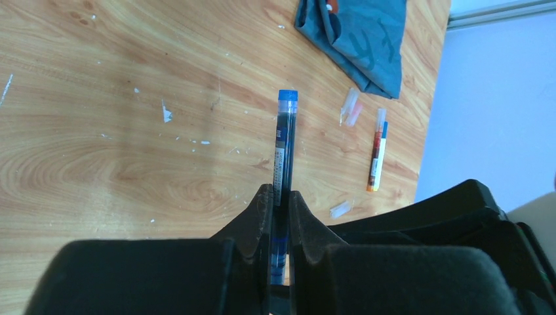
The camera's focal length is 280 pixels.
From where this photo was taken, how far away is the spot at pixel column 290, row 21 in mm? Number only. 311
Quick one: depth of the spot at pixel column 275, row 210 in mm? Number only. 130
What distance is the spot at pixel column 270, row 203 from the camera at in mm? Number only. 118
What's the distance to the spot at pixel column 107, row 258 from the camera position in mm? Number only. 33
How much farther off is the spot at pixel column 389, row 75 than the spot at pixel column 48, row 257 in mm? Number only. 207
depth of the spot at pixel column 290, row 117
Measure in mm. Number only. 133
